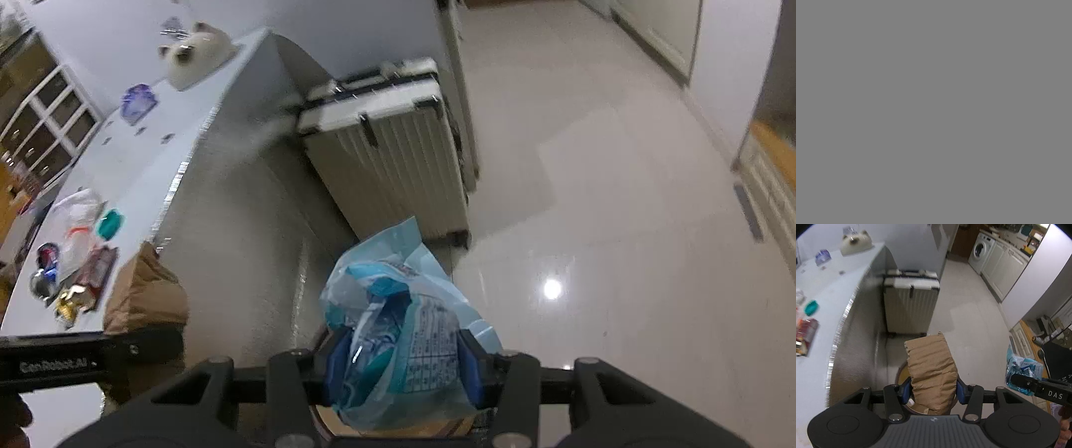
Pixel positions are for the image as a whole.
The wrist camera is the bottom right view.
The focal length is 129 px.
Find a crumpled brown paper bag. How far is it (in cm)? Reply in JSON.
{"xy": [932, 366], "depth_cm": 12.5}
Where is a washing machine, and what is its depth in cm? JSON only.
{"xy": [981, 250], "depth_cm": 174.1}
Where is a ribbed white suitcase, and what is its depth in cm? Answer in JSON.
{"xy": [910, 307], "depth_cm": 80.9}
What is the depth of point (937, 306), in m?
1.385
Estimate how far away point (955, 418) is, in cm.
6.1
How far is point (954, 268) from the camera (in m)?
1.998
